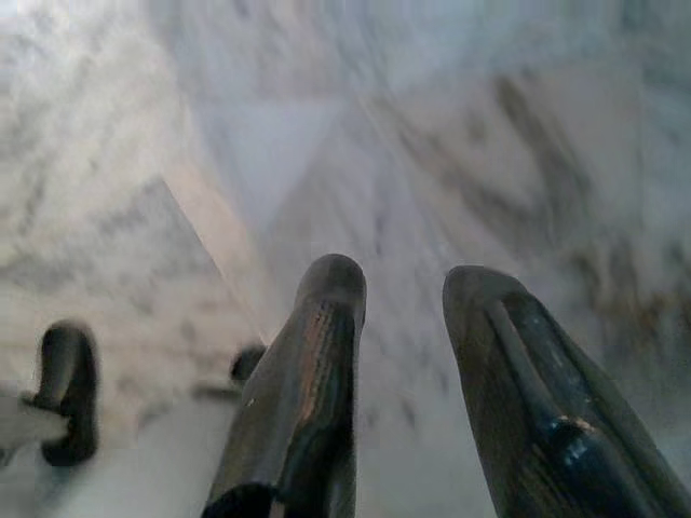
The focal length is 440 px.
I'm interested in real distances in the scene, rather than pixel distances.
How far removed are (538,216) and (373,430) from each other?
15.85 inches

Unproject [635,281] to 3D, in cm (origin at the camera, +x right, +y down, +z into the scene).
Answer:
(45.0, 4.0, 67.9)

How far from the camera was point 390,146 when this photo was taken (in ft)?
2.141

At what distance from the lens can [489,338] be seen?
0.242 feet

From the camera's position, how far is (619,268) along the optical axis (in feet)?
2.222

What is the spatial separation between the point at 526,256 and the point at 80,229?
2.132 feet

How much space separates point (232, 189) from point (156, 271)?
0.159m

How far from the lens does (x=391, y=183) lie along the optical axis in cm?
64.9

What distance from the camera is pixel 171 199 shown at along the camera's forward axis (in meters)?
0.628

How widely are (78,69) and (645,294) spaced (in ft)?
3.008

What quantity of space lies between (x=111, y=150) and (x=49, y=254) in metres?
0.170

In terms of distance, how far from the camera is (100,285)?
2.019 feet

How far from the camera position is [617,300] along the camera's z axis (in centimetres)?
67.4

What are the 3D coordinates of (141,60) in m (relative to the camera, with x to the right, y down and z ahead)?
(-0.299, -0.285, 0.641)

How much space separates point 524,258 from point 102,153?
0.637 m

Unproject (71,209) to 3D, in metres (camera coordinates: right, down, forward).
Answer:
(-0.388, -0.064, 0.619)

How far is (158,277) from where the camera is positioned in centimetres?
62.1

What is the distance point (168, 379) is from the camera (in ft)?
2.017
